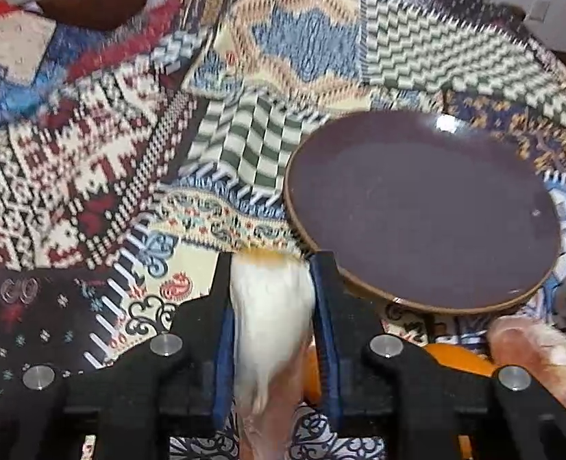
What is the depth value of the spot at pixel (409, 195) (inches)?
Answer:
It's 11.2 in away.
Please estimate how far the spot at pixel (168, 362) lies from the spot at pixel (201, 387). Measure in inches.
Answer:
About 0.3 in apart.
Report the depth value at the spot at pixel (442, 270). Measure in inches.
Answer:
It's roughly 9.4 in from the lens.
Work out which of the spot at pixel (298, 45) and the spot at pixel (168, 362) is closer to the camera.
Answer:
Pretty sure it's the spot at pixel (168, 362).
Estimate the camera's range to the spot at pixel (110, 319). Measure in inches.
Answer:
Depth: 7.4 in.
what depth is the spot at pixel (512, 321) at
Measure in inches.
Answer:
8.0 in.
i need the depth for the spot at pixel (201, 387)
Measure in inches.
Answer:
The camera is 2.9 in from the spot at pixel (201, 387).
